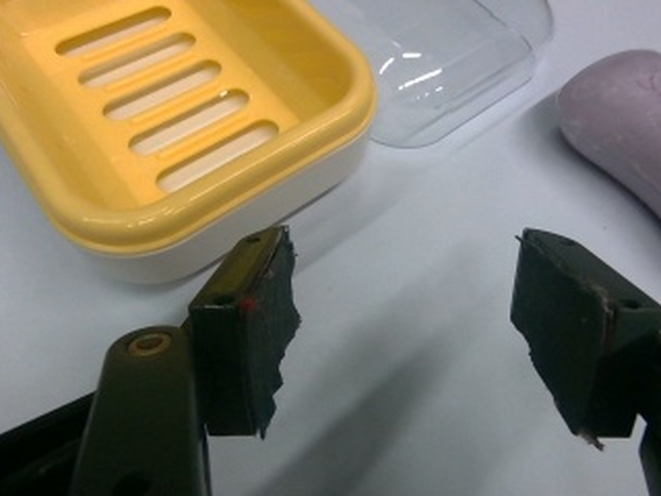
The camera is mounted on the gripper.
* **camera-to-soap dish located at (160, 114) distance:** 15.2 cm
* **nearer of point (244, 71) and point (91, 356):** point (91, 356)
* **sensor-to-point (234, 236) distance:** 12.9 cm
* **point (618, 102) range from camera:** 14.1 cm
* **distance from camera to point (624, 104):** 14.0 cm
* **Euclidean point (624, 104)–the soap dish located at (160, 114):** 15.3 cm
* **depth reading for point (73, 342):** 12.7 cm
